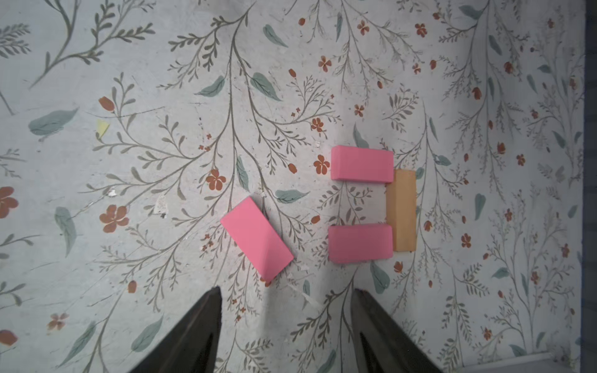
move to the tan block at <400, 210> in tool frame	Right 11 centimeters; down 3 centimeters; forward 11 centimeters.
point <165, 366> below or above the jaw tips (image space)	Below.
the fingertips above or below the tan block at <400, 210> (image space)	Below.
